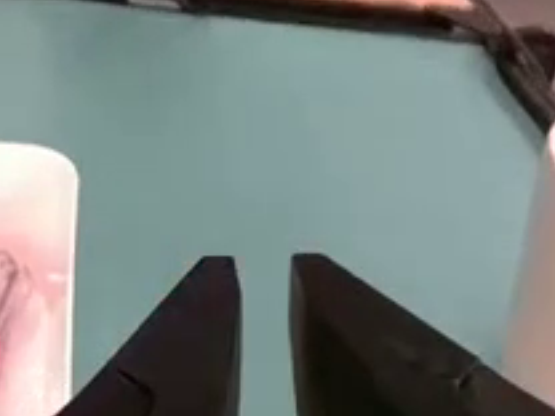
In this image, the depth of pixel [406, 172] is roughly 59.1 cm.
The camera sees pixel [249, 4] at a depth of 75.8 cm.
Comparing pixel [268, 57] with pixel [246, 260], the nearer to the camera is pixel [246, 260].
